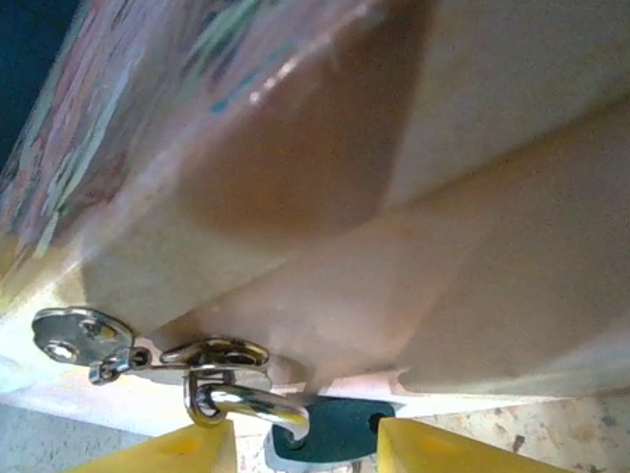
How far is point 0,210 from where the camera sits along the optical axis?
15.6cm

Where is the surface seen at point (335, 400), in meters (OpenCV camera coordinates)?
(0.004, 0.032, 0.105)

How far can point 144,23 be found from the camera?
84 mm

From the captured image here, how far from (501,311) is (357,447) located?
0.166 ft

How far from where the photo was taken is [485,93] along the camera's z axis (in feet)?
0.119

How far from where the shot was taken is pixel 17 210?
0.120 meters

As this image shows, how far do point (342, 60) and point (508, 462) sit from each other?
0.062m

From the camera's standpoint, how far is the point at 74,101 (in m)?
0.119

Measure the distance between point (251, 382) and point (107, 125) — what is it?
4.5cm

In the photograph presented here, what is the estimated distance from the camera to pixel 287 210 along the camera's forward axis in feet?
0.158

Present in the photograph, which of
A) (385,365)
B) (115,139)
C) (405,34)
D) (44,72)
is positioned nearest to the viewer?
(405,34)

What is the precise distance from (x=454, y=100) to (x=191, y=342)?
0.182ft

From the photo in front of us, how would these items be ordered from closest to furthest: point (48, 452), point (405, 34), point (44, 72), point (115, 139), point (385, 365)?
point (405, 34)
point (115, 139)
point (385, 365)
point (48, 452)
point (44, 72)

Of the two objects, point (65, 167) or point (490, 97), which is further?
point (65, 167)

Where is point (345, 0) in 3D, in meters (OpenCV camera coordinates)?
(0.002, -0.014, 0.032)

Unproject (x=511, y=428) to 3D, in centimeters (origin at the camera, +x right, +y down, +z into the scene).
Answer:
(3.7, 3.6, 10.4)

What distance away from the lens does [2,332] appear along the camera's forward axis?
83 millimetres

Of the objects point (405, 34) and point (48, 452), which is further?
point (48, 452)

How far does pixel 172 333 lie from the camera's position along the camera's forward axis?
7.6 centimetres

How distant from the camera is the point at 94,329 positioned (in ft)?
0.236

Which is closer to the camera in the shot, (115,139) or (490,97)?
(490,97)

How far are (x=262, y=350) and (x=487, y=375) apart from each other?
0.037m
